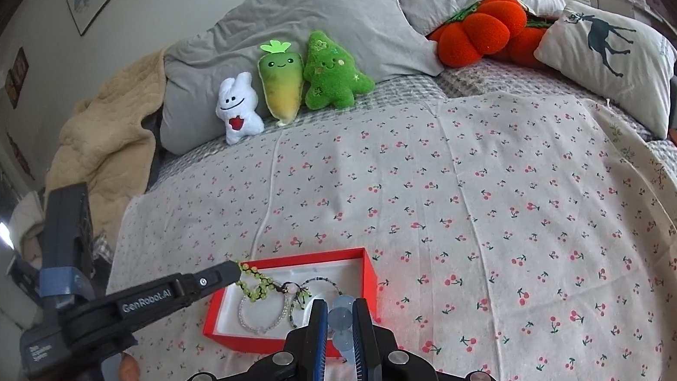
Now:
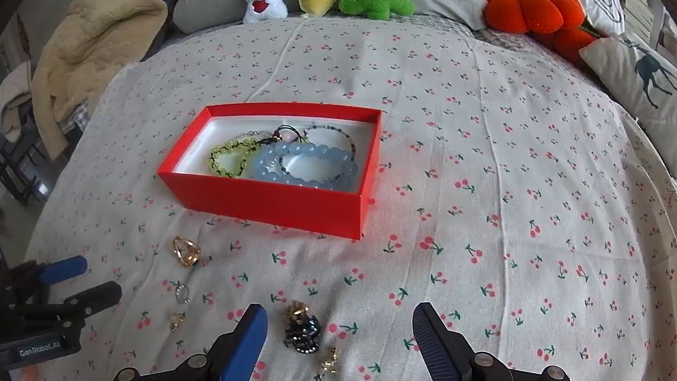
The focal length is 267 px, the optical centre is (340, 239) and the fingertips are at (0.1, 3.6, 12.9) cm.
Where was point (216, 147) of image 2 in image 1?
[241, 301]
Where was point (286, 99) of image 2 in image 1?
[287, 235]
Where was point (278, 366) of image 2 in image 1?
out of view
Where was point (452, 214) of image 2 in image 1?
[446, 313]
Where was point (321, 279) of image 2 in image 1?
out of view
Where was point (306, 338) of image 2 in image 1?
out of view
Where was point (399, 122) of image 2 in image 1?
[386, 235]
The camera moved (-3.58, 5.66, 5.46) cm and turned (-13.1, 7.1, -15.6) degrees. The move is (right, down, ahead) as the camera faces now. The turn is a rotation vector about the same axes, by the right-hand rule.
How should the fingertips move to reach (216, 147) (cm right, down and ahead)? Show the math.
Same point in image 1: (241, 301)
Lens distortion: too large to triangulate
Estimated depth ≈ 21.1 cm
Right of the camera ≈ -11.2 cm
Down from the camera ≈ -8.3 cm
From the fingertips = (right, down, depth) − fingertips = (-11.2, -8.3, 21.1) − (0.1, 3.6, 12.9) = (-11.3, -11.9, 8.2) cm
Between the fingers? no
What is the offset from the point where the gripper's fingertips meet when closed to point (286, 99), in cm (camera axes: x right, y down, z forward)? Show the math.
Same point in image 1: (287, 235)
Lens distortion: too large to triangulate
Estimated depth ≈ 27.9 cm
Right of the camera ≈ -6.5 cm
Down from the camera ≈ -16.5 cm
From the fingertips = (right, down, depth) − fingertips = (-6.5, -16.5, 27.9) − (0.1, 3.6, 12.9) = (-6.6, -20.1, 15.0) cm
Between the fingers? no
